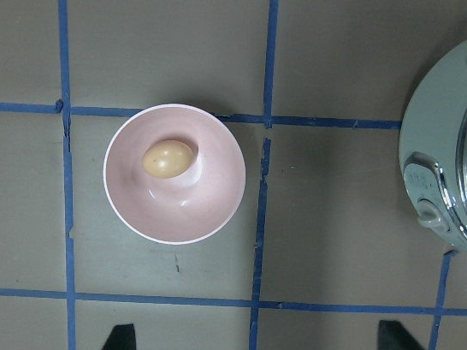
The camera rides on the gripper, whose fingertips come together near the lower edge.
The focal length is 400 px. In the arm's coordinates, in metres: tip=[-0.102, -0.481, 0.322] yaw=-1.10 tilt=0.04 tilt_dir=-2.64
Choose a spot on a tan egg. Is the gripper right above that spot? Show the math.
Tan egg: at (168, 159)
Where the gripper would land: (235, 207)
Gap right in the image ≈ -0.074 m
Gap up in the image ≈ 0.051 m
Image right, in the arm's axes = (cos(yaw), sin(yaw)) = (cos(-1.10), sin(-1.10)) = (0.454, -0.891)
Image up, in the arm's axes = (-sin(yaw), cos(yaw)) = (0.891, 0.454)
Move = gap right * image right + gap up * image up = -0.074 * (0.454, -0.891) + 0.051 * (0.891, 0.454) = (0.012, 0.089) m
Goal = tip + move = (-0.102, -0.481) + (0.012, 0.089) = (-0.090, -0.392) m
Length of the move = sqrt(0.012^2 + 0.089^2) = 0.090 m
Lined up (within 0.02 m)? 0.090 >= 0.02, so no
